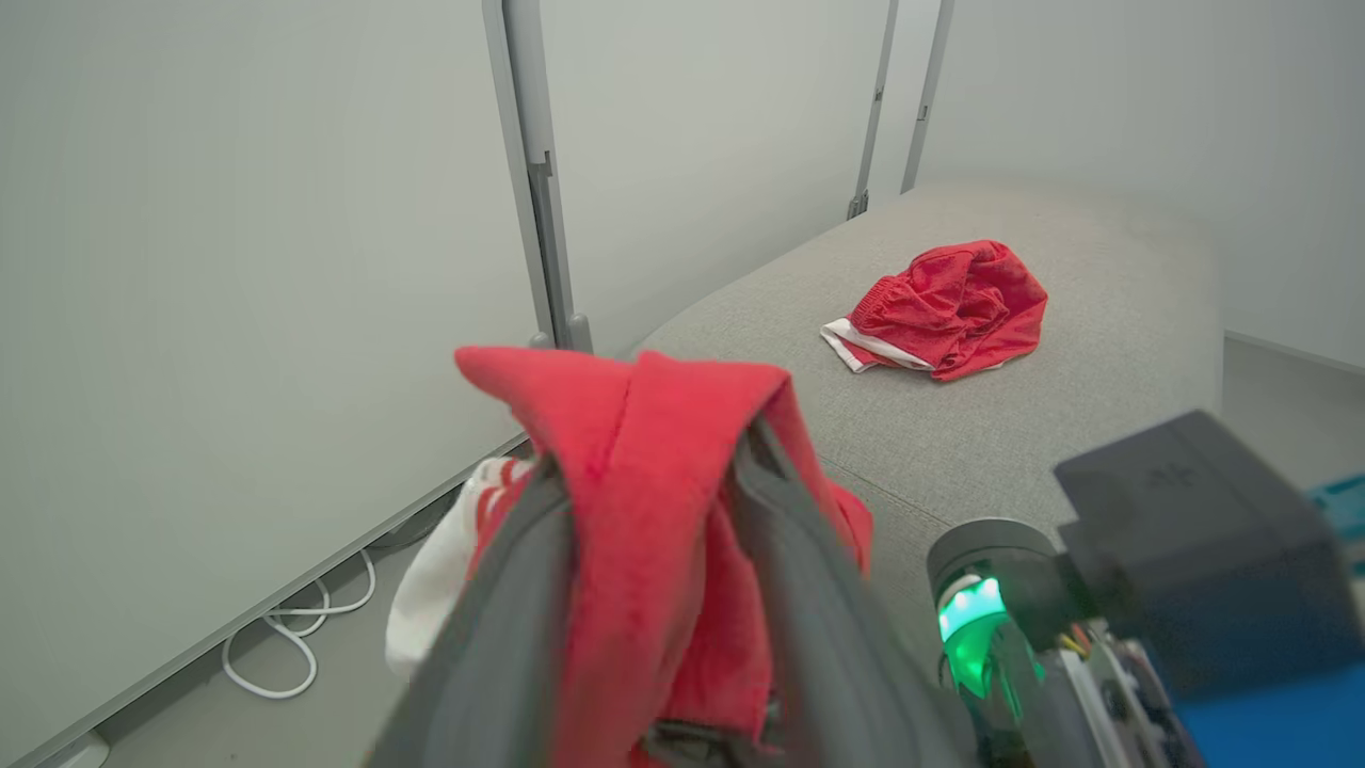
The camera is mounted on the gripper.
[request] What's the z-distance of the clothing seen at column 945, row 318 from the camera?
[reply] 0.460 m
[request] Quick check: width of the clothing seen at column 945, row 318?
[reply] 0.117 m
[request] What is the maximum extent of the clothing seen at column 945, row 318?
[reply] 0.202 m
